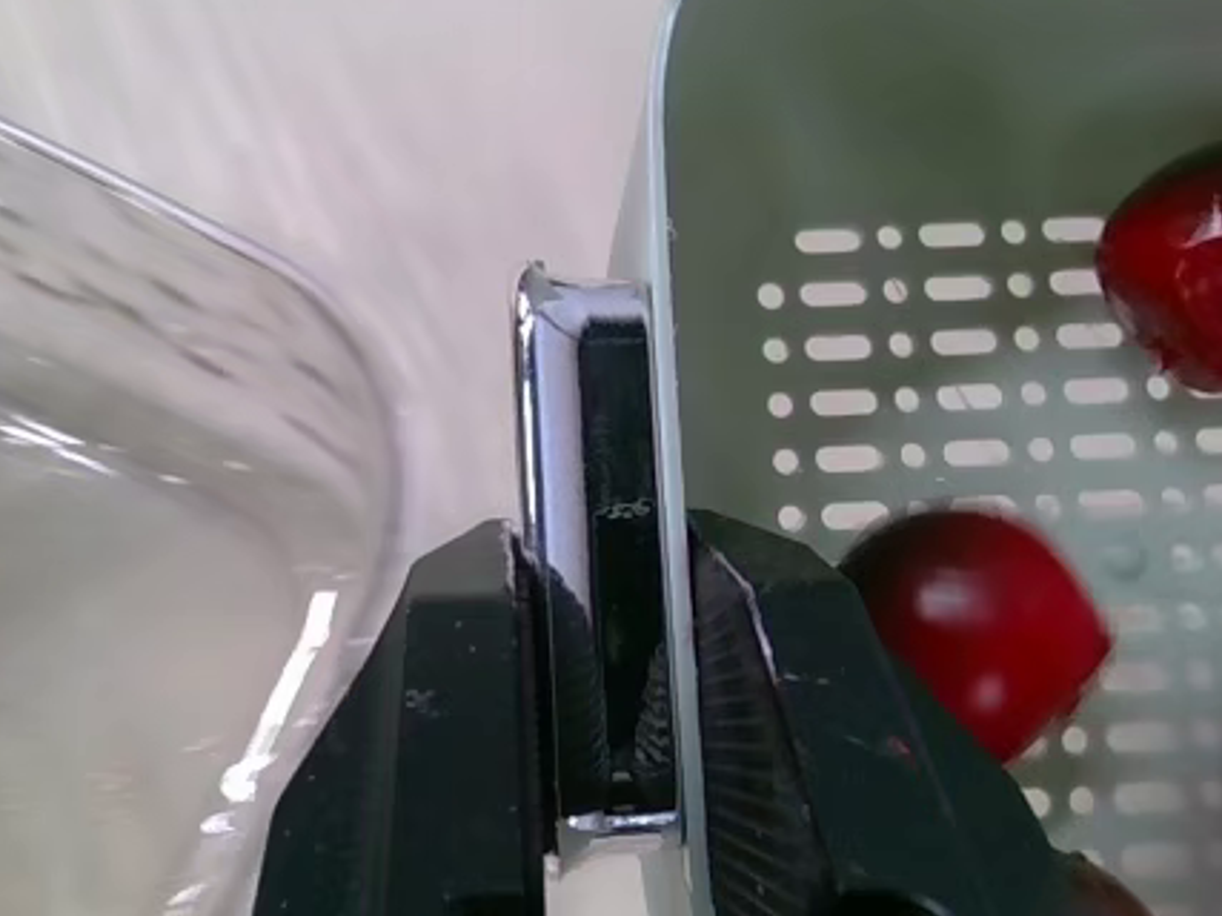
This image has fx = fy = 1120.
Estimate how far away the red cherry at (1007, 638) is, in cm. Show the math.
Physical span ≈ 2.9 cm
Edges: (896, 522), (1072, 706)
Apparent span = √((1072 − 896)² + (706 − 522)²) = 255 px
Depth = focal length × physical span / apparent span = 1120 × 2.9 / 255 = 12.7 cm
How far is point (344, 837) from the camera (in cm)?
6.3
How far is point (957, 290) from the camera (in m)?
0.146
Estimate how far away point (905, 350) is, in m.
0.146
